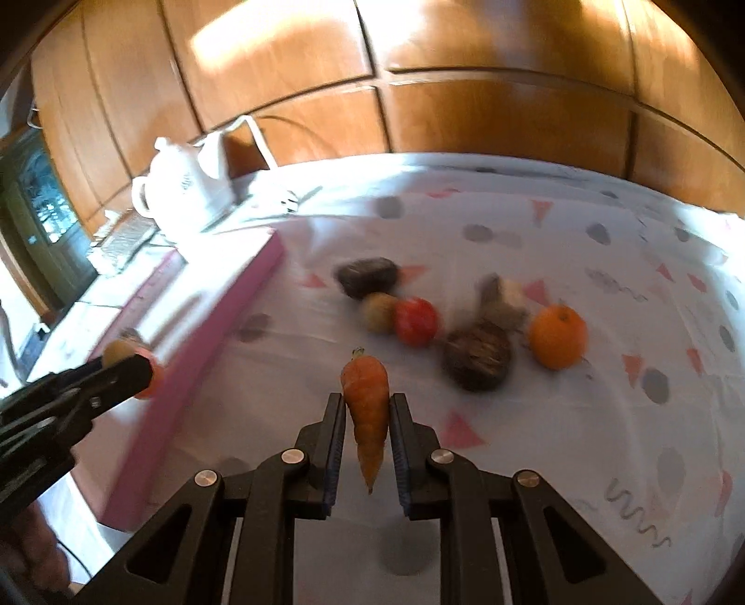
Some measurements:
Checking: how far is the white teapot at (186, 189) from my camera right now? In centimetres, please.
34.8 cm

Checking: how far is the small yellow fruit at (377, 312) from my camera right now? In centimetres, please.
18.0 cm

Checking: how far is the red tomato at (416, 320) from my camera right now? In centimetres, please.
16.9 cm

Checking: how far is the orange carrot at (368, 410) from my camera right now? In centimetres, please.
11.4 cm

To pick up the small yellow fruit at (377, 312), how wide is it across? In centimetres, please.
2.1 cm

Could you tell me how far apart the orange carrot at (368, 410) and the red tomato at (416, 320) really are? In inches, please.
2.9 in

